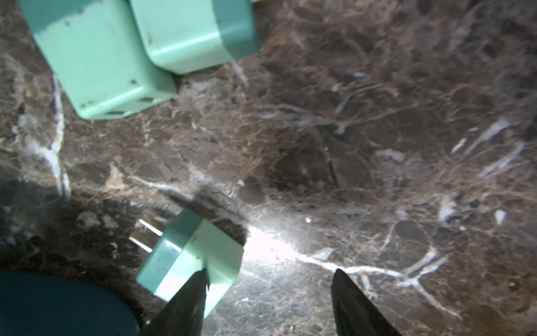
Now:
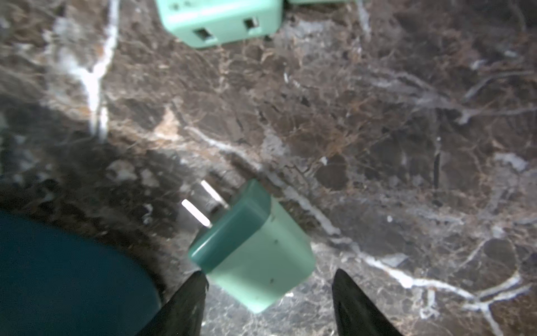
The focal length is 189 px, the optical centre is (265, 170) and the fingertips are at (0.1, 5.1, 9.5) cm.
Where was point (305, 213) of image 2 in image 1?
[238, 228]
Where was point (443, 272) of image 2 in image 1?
[368, 257]
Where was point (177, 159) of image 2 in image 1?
[127, 202]
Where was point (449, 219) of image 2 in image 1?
[357, 211]
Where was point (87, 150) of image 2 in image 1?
[58, 208]
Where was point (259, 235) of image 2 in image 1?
[184, 255]
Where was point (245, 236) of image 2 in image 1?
[174, 257]
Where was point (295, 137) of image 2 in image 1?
[213, 169]
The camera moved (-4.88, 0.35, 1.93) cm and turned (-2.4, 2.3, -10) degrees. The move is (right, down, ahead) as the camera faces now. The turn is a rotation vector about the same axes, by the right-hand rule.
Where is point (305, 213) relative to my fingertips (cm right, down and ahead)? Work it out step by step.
Same point in image 1: (238, 228)
Lens distortion: small
Without the rotation = (238, 228) rotated by (2.4, -2.3, 10) degrees = (222, 214)
Parallax in x = 222 − 305 = -83 px
Pixels from centre = 222 − 265 = -43 px
Depth = (focal length × move right − pixels from centre × move ahead) ÷ parallax = (189 × (-4.88) − (-43) × 1.93) ÷ (-83) = (-922.32 − (-82.99)) ÷ (-83) = -839.33 ÷ (-83) = 10.1 cm
Right of the camera ≈ 2.1 cm
Down from the camera ≈ 2.1 cm
Offset = (right, down, depth) − fingertips = (2.1, 2.1, 10.1) − (0.1, 5.1, 9.5) = (2.0, -3.0, 0.6) cm
Between the fingers? no
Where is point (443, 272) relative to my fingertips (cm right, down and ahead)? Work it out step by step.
Same point in image 1: (368, 257)
Lens distortion: small
Without the rotation = (368, 257) rotated by (2.4, -2.3, 10) degrees = (341, 261)
Parallax in x = 341 − 443 = -102 px
Pixels from centre = 341 − 265 = 76 px
Depth = (focal length × move right − pixels from centre × move ahead) ÷ parallax = (189 × (-4.88) − 76 × 1.93) ÷ (-102) = (-922.32 − 146.68) ÷ (-102) = -1069 ÷ (-102) = 10.5 cm
Right of the camera ≈ 9.9 cm
Down from the camera ≈ 5.3 cm
Offset = (right, down, depth) − fingertips = (9.9, 5.3, 10.5) − (0.1, 5.1, 9.5) = (9.8, 0.2, 1.0) cm
Between the fingers? no
